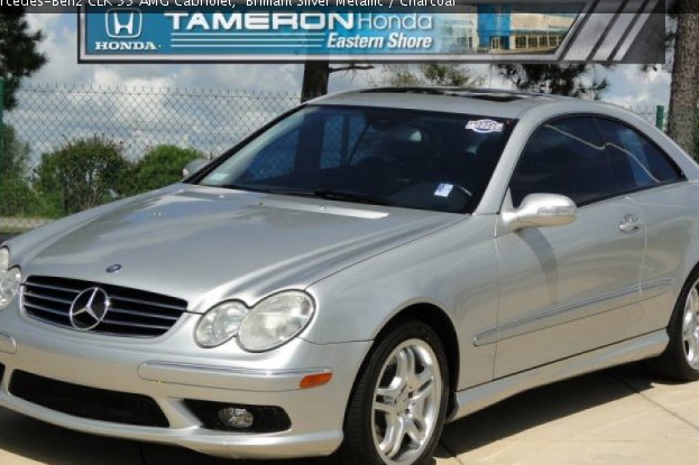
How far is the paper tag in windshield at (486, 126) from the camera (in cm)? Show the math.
Edge pixels: (465, 126), (503, 126)
Real span ≈ 19.2 cm
Apparent span = 503 - 465 = 38 px
Focal length ≈ 1450 px
Distance = focal length × real span / apparent span = 1450 × 19.2 / 38 = 732.6 cm
